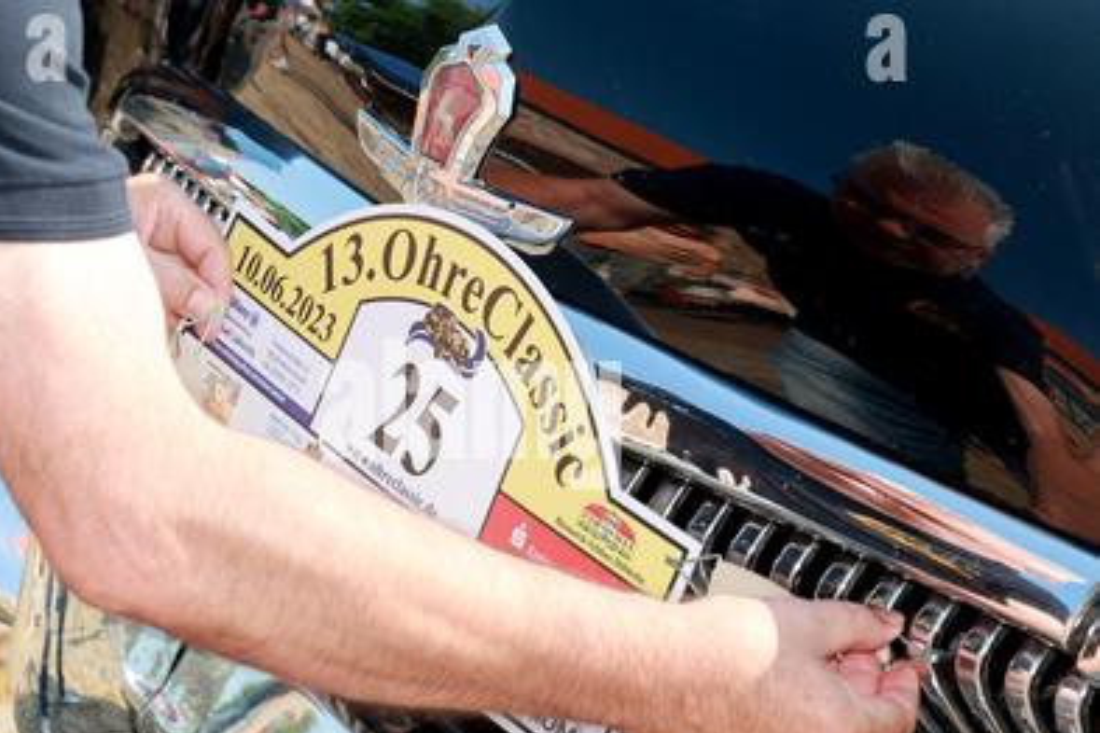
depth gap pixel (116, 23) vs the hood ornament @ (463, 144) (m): 0.40
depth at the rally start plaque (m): 1.85
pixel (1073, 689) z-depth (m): 1.65
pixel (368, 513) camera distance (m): 1.74
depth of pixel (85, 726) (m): 2.18
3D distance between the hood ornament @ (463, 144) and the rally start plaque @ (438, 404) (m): 0.17
